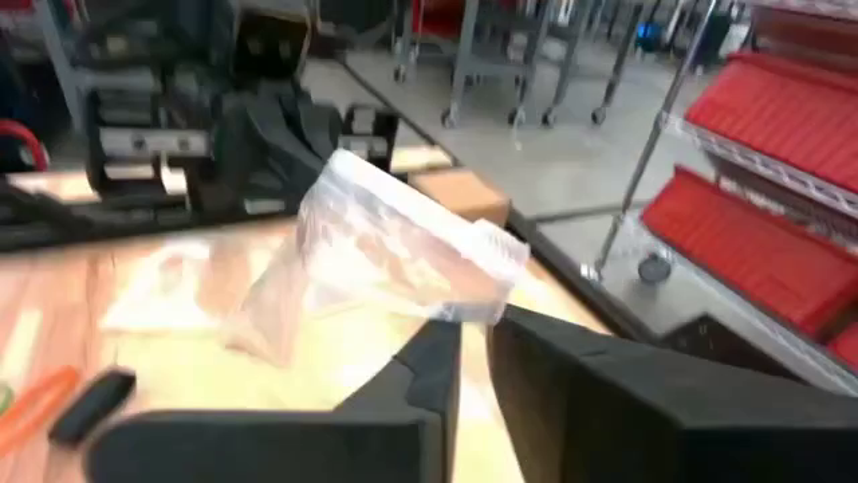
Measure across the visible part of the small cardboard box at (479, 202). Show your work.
Physical size ≈ 13.1 cm
Endpoints: (430, 171), (506, 219)
Size in pixels = √((506 − 430)² + (219 − 171)²) = 90 px
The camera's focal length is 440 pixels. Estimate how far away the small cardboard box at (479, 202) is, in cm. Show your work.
Depth = focal length × physical size / size in pixels = 440 × 13.1 / 90 = 64.0 cm
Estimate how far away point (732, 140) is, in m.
1.096
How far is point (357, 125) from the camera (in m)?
0.302
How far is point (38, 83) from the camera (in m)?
2.652
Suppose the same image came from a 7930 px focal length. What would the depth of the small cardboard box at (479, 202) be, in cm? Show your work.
Depth = focal length × physical size / size in pixels = 7930 × 13.1 / 90 = 1154.3 cm
